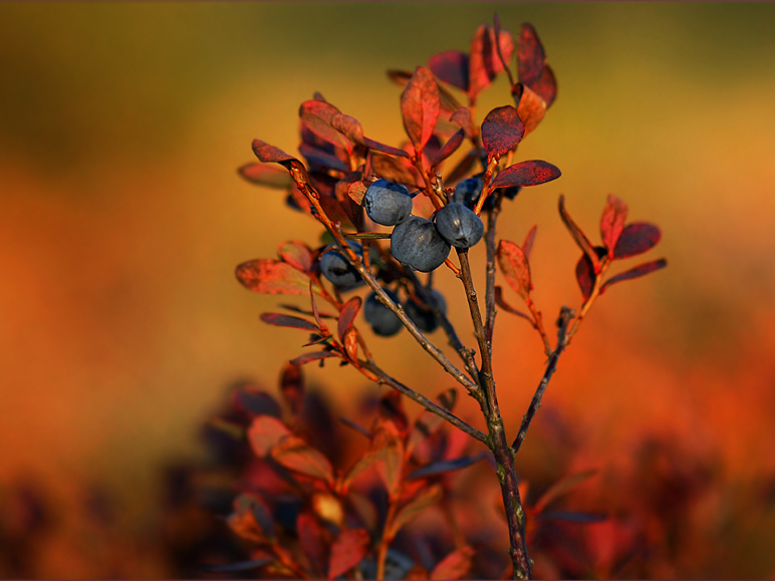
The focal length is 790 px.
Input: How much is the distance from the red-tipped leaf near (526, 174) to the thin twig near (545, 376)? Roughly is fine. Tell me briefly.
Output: Roughly 3 centimeters.
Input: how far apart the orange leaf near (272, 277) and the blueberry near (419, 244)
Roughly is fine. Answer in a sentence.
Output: I'd say 3 centimeters.
